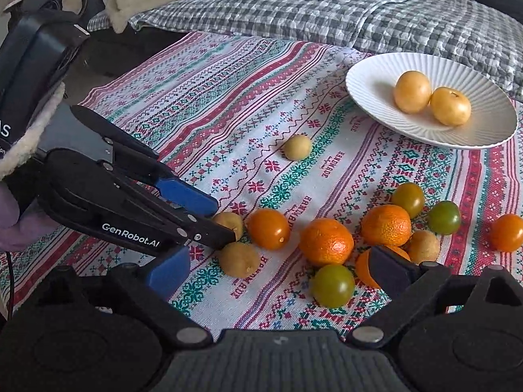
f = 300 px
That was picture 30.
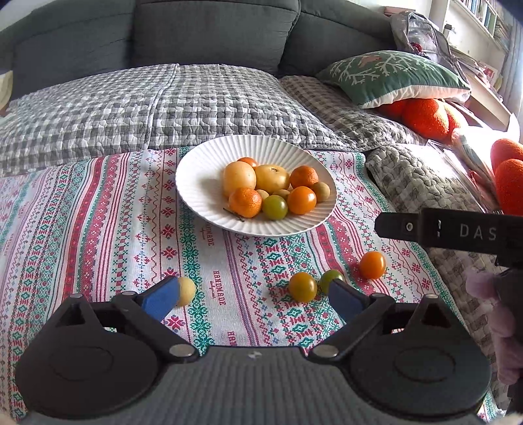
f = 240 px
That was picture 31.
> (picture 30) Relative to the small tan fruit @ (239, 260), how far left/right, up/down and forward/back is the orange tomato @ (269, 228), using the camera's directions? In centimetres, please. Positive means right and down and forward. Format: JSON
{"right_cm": 2.0, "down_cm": -2.1, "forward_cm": 1.1}
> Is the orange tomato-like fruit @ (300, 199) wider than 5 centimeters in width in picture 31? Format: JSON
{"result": false}
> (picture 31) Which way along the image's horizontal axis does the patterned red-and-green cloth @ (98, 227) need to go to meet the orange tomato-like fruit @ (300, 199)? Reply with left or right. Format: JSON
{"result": "right"}
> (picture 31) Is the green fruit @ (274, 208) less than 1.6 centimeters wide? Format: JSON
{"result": false}
